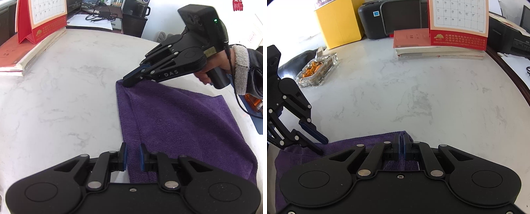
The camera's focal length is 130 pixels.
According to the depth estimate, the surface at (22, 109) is 6.5 inches from the camera.
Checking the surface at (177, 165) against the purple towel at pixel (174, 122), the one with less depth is the surface at (177, 165).
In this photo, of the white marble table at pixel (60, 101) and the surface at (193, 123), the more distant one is the surface at (193, 123).
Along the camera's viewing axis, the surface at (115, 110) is 8.4 inches out.
